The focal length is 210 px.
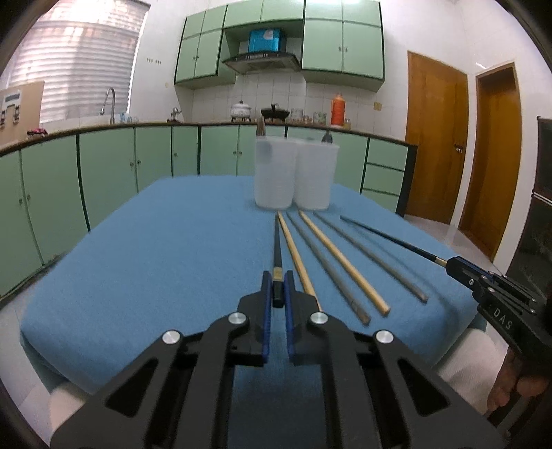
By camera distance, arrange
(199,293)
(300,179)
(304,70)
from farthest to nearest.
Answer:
(304,70)
(300,179)
(199,293)

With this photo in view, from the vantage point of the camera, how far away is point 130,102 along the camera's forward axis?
1.44m

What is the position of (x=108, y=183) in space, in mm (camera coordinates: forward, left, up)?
(1079, 1138, 295)

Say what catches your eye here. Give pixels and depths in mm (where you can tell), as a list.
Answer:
- blue tablecloth (155, 259): 195 mm
- black chopstick (277, 241)

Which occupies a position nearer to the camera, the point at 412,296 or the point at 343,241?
the point at 412,296

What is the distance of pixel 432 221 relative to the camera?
2094 mm

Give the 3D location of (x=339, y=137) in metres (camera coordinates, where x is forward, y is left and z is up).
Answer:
(1.642, -0.530, 0.765)

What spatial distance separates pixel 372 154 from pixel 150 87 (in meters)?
2.35

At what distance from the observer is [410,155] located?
1510mm

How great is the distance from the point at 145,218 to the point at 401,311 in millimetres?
352

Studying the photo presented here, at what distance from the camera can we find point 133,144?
1199mm

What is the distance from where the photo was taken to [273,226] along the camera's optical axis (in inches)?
11.39

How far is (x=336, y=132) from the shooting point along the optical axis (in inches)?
64.19

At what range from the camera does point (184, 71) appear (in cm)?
181.6

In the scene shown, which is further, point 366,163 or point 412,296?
point 366,163

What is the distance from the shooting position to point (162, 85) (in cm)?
175.4

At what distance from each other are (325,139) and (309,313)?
384 millimetres

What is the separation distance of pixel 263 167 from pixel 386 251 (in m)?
0.23
